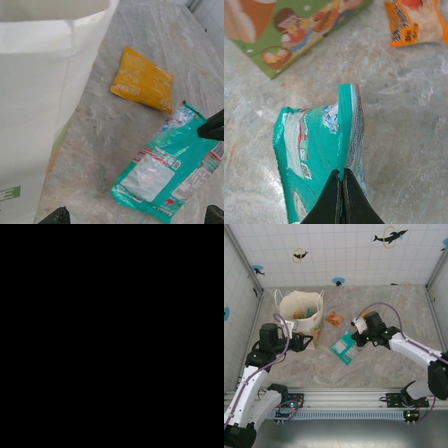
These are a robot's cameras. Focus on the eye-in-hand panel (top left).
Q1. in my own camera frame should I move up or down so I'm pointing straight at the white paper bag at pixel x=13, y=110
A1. Up

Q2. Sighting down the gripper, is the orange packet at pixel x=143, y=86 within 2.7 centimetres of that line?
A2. Nope

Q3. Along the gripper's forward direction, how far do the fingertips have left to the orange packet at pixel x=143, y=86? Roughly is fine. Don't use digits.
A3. Thirty-eight centimetres

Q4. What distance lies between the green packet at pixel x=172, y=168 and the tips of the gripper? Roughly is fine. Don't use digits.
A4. Twenty-one centimetres

